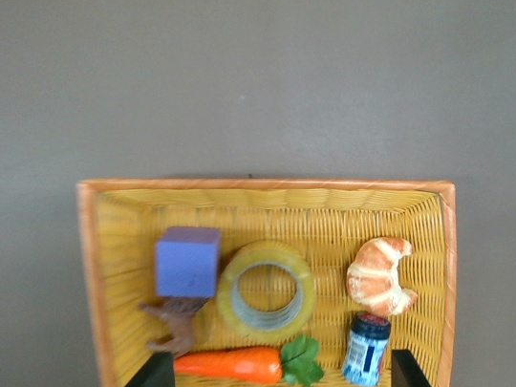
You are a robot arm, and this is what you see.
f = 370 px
Real-world size check: is the tape or the matt purple cube @ (185, 250) larger?
Answer: tape
how far and which way, in camera directions (left/right, up/down, forward/back), is the tape @ (260, 325) from the croissant @ (373, 281)? [centimetres] Use signs: + is right and up and forward.
Answer: (-13.0, -5.3, 1.0)
If the matt purple cube @ (185, 250) were picked up and set down at the croissant, which way would it have moved across the image: left or right?
Answer: right
The tray @ (326, 217) is fixed in place; which horizontal direction should the matt purple cube @ (185, 250) be shifted to reach it?
Answer: right
The matt purple cube @ (185, 250) remains still. In the picture, must the tape travel down or up to get to it?
Answer: up
When the tray @ (326, 217) is moved to the tape, is the motion up or down in the image?
Answer: down
